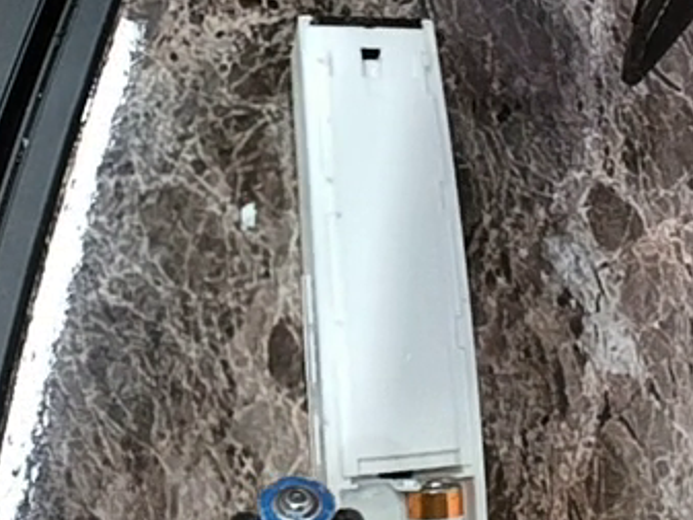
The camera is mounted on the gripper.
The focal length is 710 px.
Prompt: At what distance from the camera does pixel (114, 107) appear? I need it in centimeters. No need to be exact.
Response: I'd say 15 cm.

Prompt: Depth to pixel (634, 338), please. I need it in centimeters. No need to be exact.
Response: About 16 cm.

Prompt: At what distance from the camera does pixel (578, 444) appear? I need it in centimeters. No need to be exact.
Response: Depth: 15 cm.

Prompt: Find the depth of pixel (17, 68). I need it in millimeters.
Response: About 148 mm.

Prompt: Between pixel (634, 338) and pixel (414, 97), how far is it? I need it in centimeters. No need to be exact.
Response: approx 8 cm

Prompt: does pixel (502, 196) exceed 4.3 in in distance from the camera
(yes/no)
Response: yes

